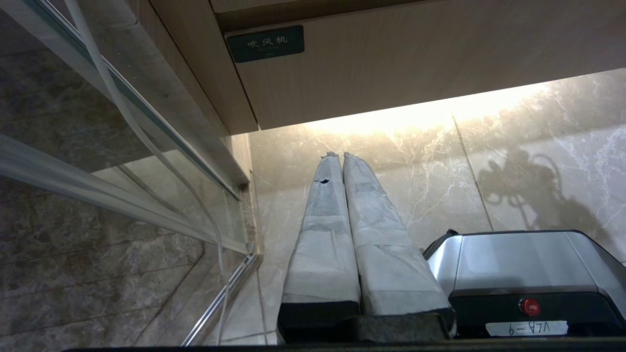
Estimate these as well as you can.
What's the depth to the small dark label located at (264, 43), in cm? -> Around 38 cm
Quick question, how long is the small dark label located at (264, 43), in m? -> Around 0.09 m
